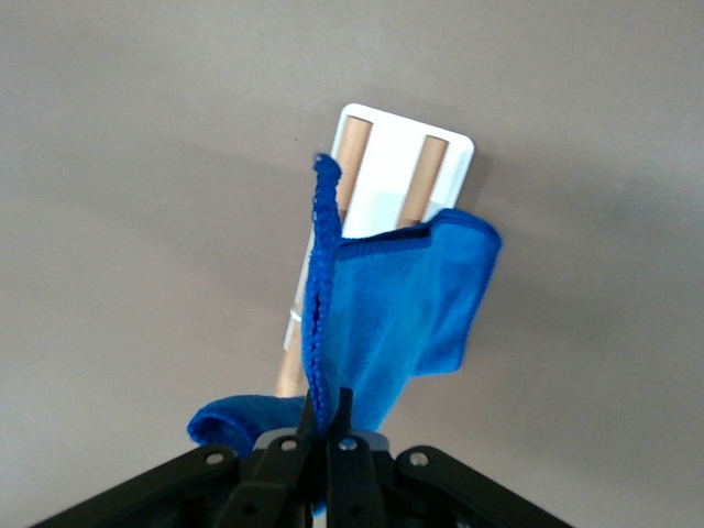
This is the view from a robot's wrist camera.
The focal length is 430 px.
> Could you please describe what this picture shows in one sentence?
A black gripper is holding a blue cloth in front of a white, rounded-corner object with two light wooden strips, all against a plain greyish surface.
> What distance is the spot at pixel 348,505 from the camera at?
0.087 m
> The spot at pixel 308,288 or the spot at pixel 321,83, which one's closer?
the spot at pixel 308,288
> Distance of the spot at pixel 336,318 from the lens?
0.150 m
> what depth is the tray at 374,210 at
0.360 m
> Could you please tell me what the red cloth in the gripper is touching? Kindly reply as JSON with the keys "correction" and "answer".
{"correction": "The cloth in the gripper is blue, not red.", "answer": "The blue cloth is held by the black gripper and lies across part of a white object with wooden strips."}
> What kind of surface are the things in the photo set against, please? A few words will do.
A plain, greyish-beige surface
